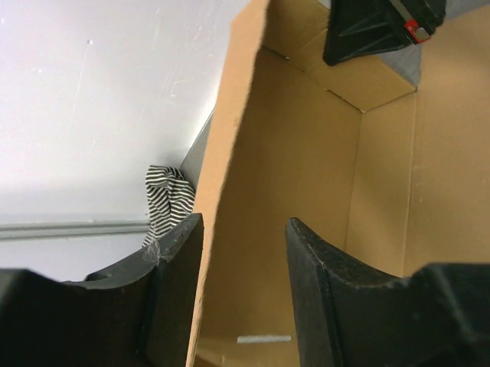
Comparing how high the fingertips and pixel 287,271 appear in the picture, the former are higher.
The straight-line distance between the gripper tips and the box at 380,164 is 21.5 centimeters.
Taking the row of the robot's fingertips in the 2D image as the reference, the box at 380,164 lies above it.
